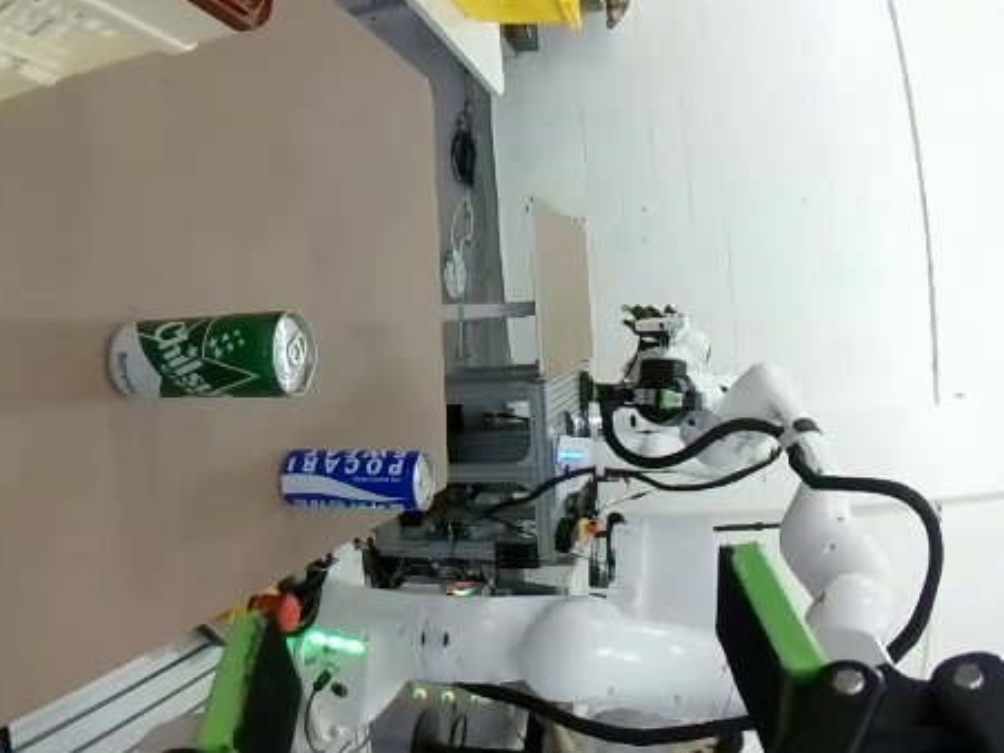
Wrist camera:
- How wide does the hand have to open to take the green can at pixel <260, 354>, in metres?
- Roughly 0.05 m
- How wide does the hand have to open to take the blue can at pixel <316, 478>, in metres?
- Roughly 0.05 m
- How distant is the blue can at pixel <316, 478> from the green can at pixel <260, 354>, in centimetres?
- Roughly 26 cm
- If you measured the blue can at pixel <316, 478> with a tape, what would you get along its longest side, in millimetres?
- Roughly 137 mm
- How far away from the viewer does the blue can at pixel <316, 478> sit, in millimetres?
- Roughly 697 mm
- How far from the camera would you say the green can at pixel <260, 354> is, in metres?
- Roughly 0.46 m
